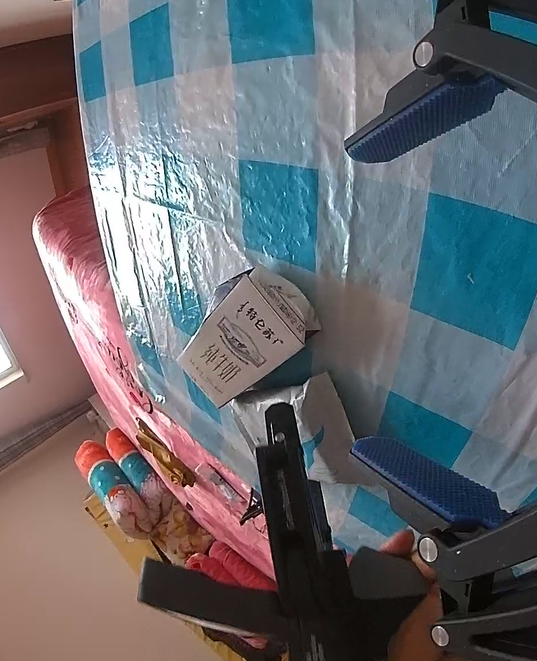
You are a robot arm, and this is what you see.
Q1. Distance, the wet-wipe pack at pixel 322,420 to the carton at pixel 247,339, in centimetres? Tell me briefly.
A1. About 7.2 centimeters apart.

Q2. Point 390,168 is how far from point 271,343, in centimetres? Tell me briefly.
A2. ~11.9 centimeters

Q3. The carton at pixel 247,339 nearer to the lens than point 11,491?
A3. Yes.

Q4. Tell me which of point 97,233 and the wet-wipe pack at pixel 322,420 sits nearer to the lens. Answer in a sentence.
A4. It's the wet-wipe pack at pixel 322,420.

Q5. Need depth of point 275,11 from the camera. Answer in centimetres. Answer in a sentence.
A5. The depth is 12.0 centimeters.

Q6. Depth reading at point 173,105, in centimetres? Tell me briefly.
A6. Approximately 20.0 centimeters.

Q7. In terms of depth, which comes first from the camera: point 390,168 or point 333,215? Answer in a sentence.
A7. The closer one is point 390,168.

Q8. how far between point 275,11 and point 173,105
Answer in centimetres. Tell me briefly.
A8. Estimated: 10.6 centimeters.

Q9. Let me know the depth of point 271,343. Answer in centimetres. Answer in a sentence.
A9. It's about 21.1 centimeters away.

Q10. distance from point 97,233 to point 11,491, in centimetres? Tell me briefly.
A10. Just about 277.9 centimeters.

